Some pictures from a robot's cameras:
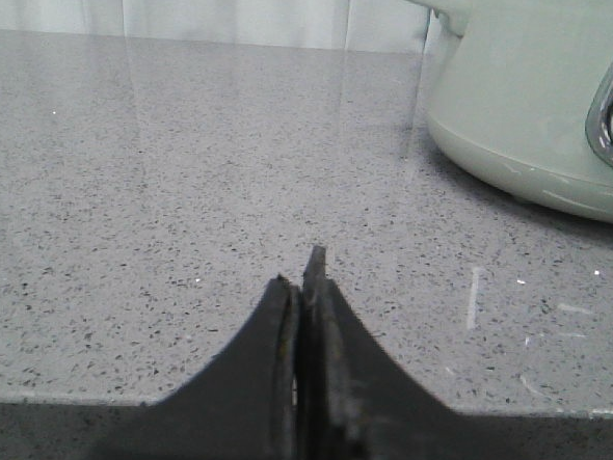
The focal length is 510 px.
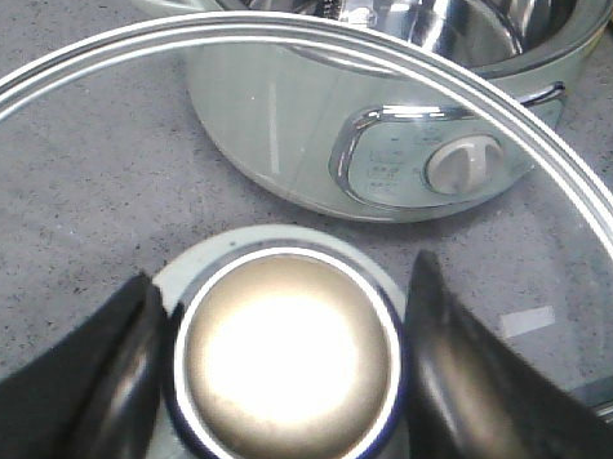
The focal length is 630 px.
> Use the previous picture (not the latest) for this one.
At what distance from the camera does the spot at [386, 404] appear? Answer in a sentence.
The depth is 69 millimeters.
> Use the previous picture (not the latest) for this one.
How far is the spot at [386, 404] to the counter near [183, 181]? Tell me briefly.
Close to 287 millimeters.
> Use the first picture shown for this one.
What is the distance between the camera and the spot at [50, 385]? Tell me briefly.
187 millimeters from the camera.
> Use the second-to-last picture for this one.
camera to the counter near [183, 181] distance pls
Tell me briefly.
Estimated at 335 millimeters.
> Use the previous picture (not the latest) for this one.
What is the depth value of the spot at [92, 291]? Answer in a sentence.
It's roughly 233 millimeters from the lens.
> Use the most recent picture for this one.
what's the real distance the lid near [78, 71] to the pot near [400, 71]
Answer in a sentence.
I'd say 93 millimeters.
